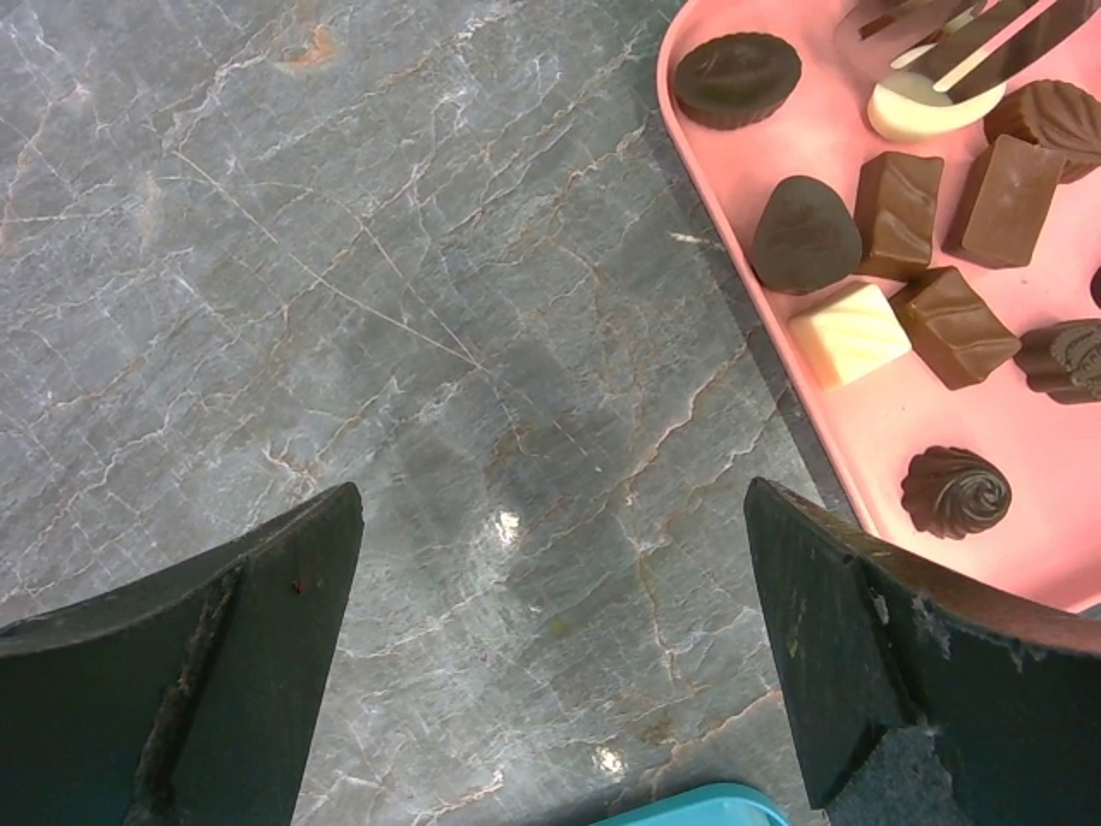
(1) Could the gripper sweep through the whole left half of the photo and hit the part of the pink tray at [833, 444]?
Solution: no
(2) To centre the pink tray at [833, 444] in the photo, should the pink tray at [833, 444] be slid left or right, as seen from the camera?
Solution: left
